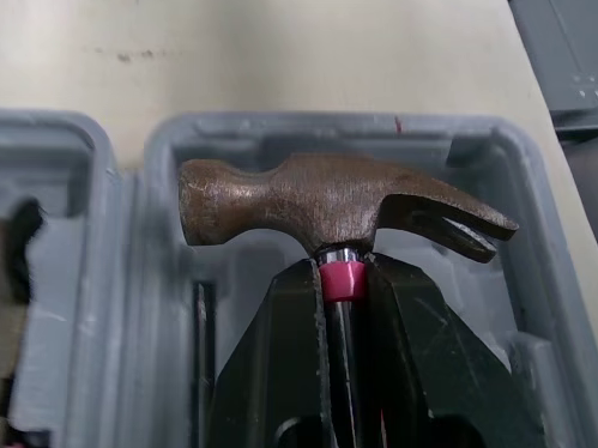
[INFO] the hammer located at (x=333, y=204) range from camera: 10.1 cm
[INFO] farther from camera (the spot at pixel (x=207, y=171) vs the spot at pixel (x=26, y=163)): the spot at pixel (x=26, y=163)
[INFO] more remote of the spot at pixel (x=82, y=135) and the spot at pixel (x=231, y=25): the spot at pixel (x=231, y=25)
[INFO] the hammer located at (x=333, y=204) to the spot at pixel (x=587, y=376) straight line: 8.3 cm
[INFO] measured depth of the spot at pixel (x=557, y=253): 13.4 cm
